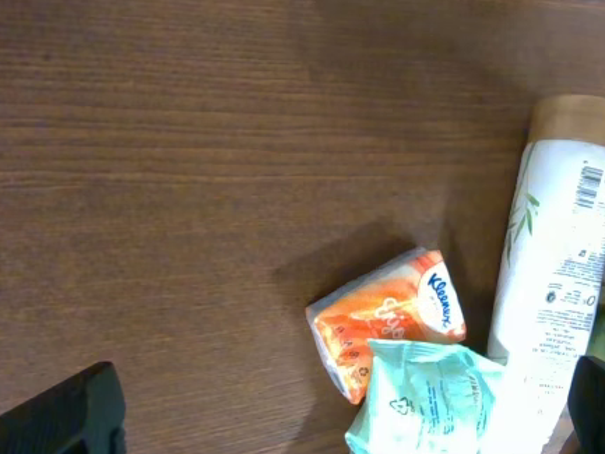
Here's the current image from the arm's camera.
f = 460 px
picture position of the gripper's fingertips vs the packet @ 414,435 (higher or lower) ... Higher.
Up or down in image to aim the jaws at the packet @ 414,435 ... Down.
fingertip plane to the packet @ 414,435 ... 7.7 cm.
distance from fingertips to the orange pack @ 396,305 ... 13.3 cm.
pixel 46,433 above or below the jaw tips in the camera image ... Below.
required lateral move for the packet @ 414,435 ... Right.
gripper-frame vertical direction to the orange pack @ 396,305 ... Down.
